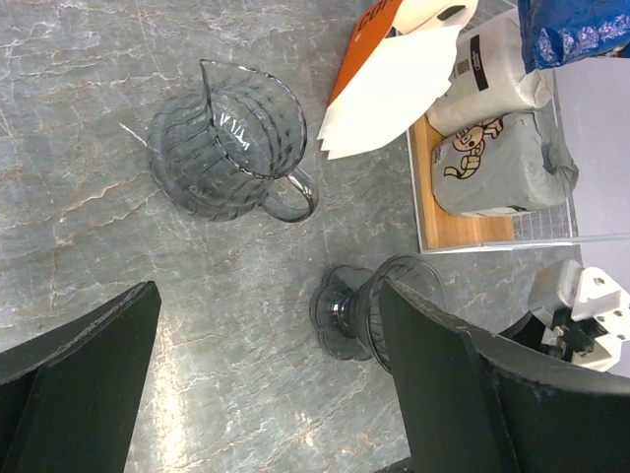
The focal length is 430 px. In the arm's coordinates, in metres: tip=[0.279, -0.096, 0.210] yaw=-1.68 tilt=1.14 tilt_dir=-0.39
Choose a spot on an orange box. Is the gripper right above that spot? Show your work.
Orange box: pixel (366, 30)
Where the gripper would land: (130, 304)
Gap right in the picture ≈ 0.210 m
Gap up in the picture ≈ 0.281 m
Picture right, in the arm's axes = (cos(yaw), sin(yaw)) = (cos(-1.68), sin(-1.68)) = (-0.109, -0.994)
Picture up, in the arm's axes = (-sin(yaw), cos(yaw)) = (0.994, -0.109)
Move = gap right × picture right + gap up × picture up = 0.210 × (-0.109, -0.994) + 0.281 × (0.994, -0.109) = (0.256, -0.239) m
Target = tip + move = (0.279, -0.096) + (0.256, -0.239) = (0.535, -0.335) m
Length of the move = √(0.256² + (-0.239)²) = 0.350 m
Lined up (within 0.02 m)? 0.350 ≥ 0.02, so no
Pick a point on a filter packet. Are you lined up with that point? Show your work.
Filter packet: pixel (392, 88)
Where the gripper would land: (130, 304)
Gap right in the picture ≈ 0.210 m
Gap up in the picture ≈ 0.201 m
Picture right, in the arm's axes = (cos(yaw), sin(yaw)) = (cos(-1.68), sin(-1.68)) = (-0.109, -0.994)
Picture up, in the arm's axes = (-sin(yaw), cos(yaw)) = (0.994, -0.109)
Move = gap right × picture right + gap up × picture up = 0.210 × (-0.109, -0.994) + 0.201 × (0.994, -0.109) = (0.177, -0.231) m
Target = tip + move = (0.279, -0.096) + (0.177, -0.231) = (0.456, -0.327) m
Length of the move = √(0.177² + (-0.231)²) = 0.291 m
Lined up (within 0.02 m)? 0.291 ≥ 0.02, so no
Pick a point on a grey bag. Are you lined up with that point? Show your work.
Grey bag: pixel (499, 163)
Where the gripper would land: (130, 304)
Gap right in the picture ≈ 0.336 m
Gap up in the picture ≈ 0.145 m
Picture right, in the arm's axes = (cos(yaw), sin(yaw)) = (cos(-1.68), sin(-1.68)) = (-0.109, -0.994)
Picture up, in the arm's axes = (-sin(yaw), cos(yaw)) = (0.994, -0.109)
Move = gap right × picture right + gap up × picture up = 0.336 × (-0.109, -0.994) + 0.145 × (0.994, -0.109) = (0.108, -0.350) m
Target = tip + move = (0.279, -0.096) + (0.108, -0.350) = (0.387, -0.446) m
Length of the move = √(0.108² + (-0.350)²) = 0.366 m
Lined up (within 0.02 m)? 0.366 ≥ 0.02, so no
